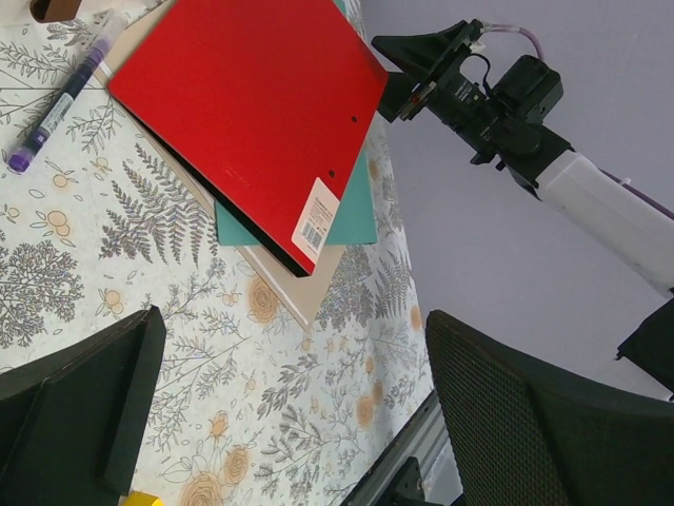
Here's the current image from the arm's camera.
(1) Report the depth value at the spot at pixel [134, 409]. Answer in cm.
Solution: Estimated at 11.8 centimetres.
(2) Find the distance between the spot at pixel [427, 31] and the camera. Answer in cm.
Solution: That's 73.7 centimetres.
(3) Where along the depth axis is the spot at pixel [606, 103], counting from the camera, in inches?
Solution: Roughly 25.7 inches from the viewpoint.
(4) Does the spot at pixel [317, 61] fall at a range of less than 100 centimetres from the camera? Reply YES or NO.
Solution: YES
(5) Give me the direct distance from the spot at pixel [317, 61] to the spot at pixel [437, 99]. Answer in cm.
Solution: Close to 17.1 centimetres.
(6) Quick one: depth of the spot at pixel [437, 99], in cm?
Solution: That's 57.1 centimetres.
